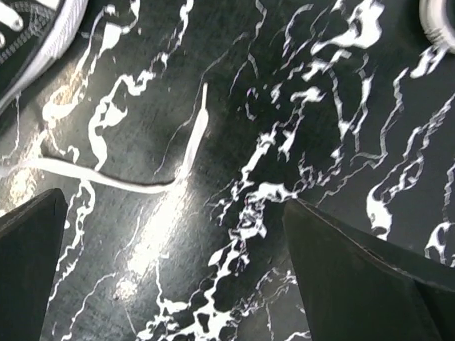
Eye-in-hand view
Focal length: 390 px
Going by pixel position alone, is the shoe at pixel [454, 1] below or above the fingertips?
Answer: above
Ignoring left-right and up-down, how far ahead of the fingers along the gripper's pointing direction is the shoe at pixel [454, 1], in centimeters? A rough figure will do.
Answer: 15 centimeters
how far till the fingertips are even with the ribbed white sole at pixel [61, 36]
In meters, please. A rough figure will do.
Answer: 0.17 meters
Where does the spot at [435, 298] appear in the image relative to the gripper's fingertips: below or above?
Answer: below
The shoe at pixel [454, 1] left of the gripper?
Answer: no
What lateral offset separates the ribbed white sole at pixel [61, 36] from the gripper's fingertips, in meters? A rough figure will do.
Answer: left by 0.08 meters
